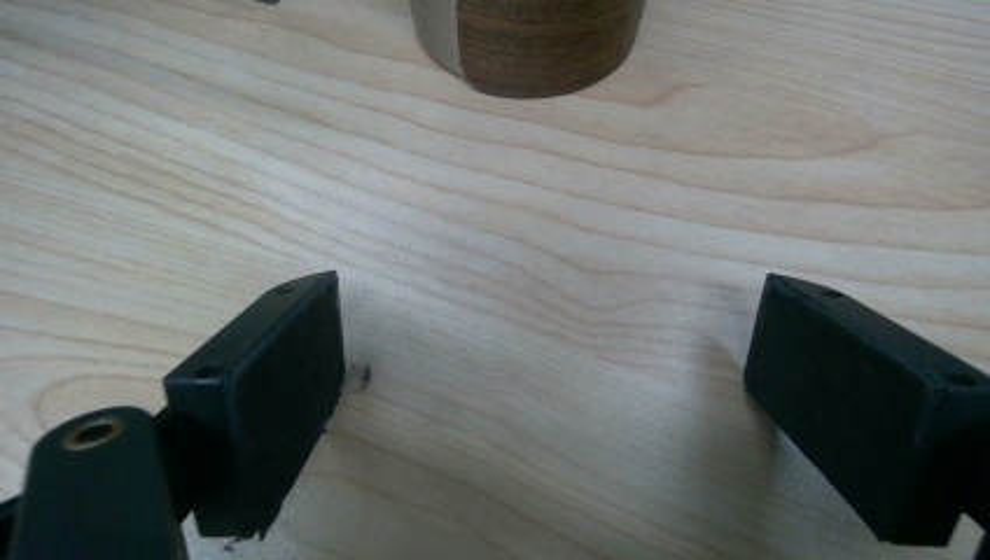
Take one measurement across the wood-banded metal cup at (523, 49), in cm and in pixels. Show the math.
Physical size ~ 5.7 cm
Opposite edges: (426, 49), (631, 49)
Size in pixels = 631 - 426 = 205 px
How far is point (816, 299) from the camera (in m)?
0.076
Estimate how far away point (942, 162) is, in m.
0.129
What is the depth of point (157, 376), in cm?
10.3
